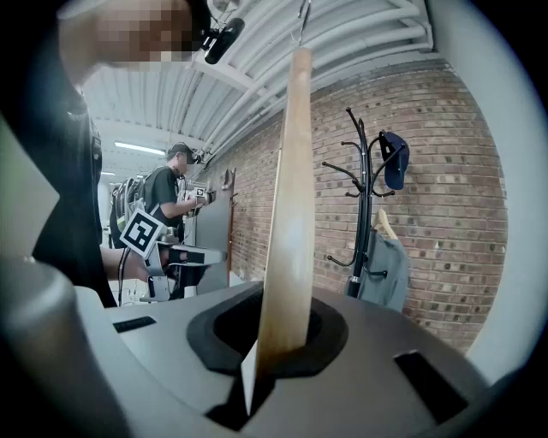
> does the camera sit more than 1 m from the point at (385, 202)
no
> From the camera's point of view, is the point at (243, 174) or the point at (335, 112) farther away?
point at (243, 174)
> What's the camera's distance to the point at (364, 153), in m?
0.48
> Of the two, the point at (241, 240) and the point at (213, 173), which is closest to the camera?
point at (241, 240)
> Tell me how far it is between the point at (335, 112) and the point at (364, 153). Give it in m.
0.71
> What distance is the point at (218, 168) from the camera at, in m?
2.66
